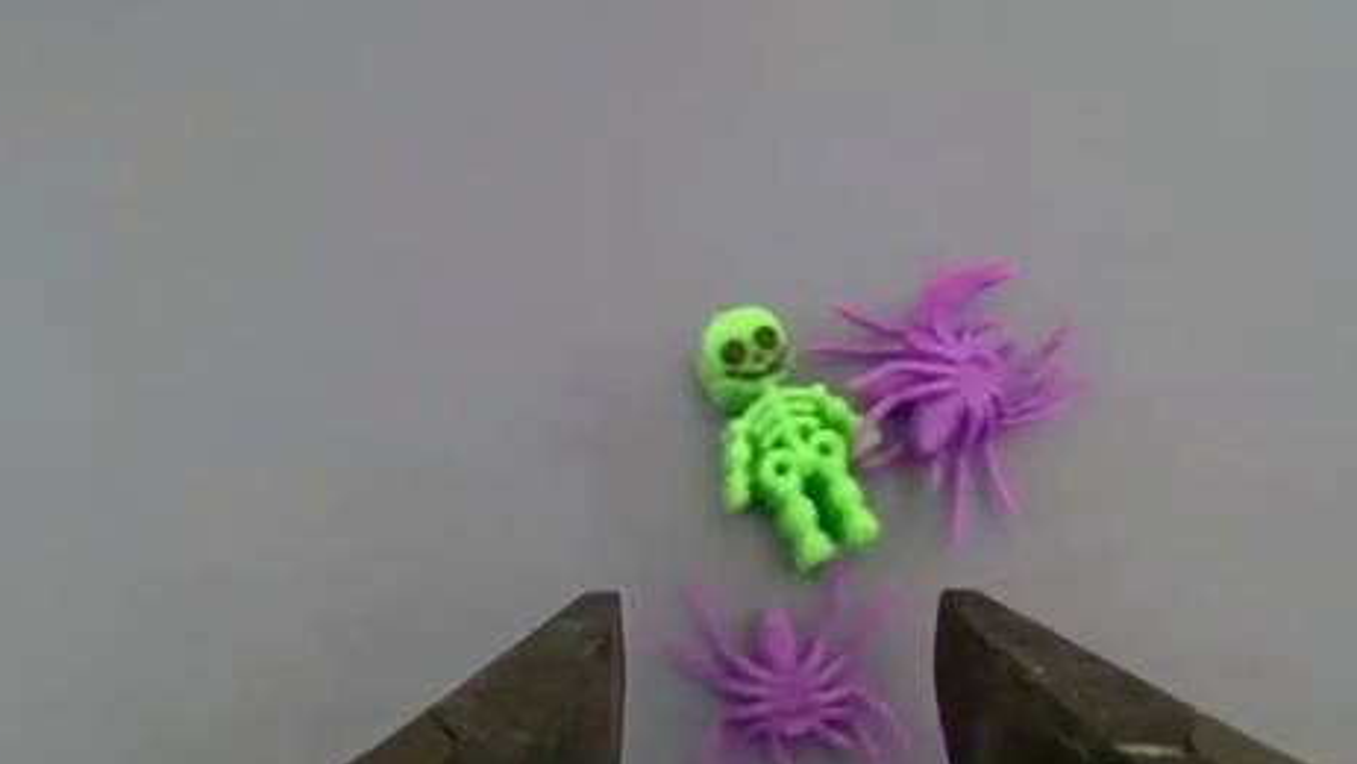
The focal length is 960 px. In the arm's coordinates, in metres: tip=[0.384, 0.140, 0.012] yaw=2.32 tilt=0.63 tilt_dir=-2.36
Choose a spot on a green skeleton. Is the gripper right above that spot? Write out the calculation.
Green skeleton: pixel (785, 453)
Spot straight below the gripper: (791, 651)
Offset right in the picture ≈ -0.001 m
Offset up in the picture ≈ 0.024 m
Picture right, in the arm's axes = (cos(yaw), sin(yaw)) = (cos(2.32), sin(2.32)) = (-0.681, 0.732)
Picture up, in the arm's axes = (-sin(yaw), cos(yaw)) = (-0.732, -0.681)
Move = offset right · picture right + offset up · picture up = -0.001 · (-0.681, 0.732) + 0.024 · (-0.732, -0.681) = (-0.017, -0.017) m
Target = tip + move = (0.384, 0.140) + (-0.017, -0.017) = (0.367, 0.123) m
Length of the move = √((-0.017)² + (-0.017)²) = 0.024 m
Lined up (within 0.02 m)? 0.024 ≥ 0.02, so no
